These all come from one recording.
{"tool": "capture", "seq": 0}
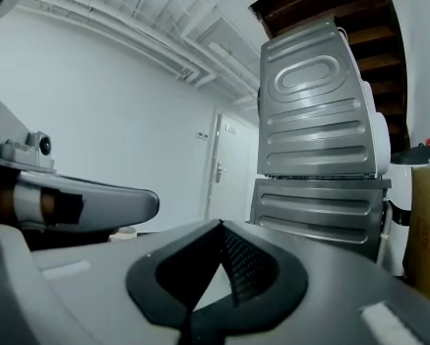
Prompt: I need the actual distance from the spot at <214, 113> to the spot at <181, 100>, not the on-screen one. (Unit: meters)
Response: About 0.61 meters, straight-line.

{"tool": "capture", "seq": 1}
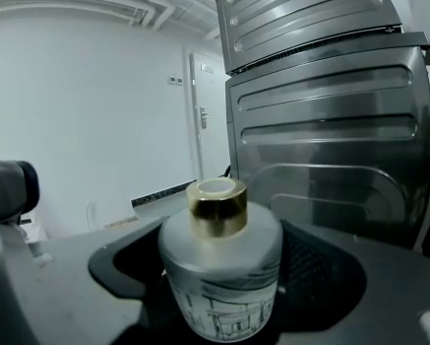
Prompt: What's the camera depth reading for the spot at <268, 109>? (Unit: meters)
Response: I'd estimate 0.33 meters.

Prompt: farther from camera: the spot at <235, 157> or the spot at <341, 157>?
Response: The spot at <235, 157> is further.

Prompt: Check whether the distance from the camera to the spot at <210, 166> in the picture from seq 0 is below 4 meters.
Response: Yes

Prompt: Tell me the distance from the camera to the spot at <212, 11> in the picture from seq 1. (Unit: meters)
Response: 1.15 meters.

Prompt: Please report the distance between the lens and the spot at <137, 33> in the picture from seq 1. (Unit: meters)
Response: Depth: 1.18 meters.

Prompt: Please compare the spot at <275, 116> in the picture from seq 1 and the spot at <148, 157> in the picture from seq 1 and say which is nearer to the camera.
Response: Going with the spot at <275, 116> in the picture from seq 1.

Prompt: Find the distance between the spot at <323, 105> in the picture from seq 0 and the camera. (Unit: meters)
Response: 0.45 meters from the camera.

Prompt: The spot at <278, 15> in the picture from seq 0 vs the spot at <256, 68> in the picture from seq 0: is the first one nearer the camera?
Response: Yes

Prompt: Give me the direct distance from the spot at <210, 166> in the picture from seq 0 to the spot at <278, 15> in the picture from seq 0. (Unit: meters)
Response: Straight line: 2.09 meters.

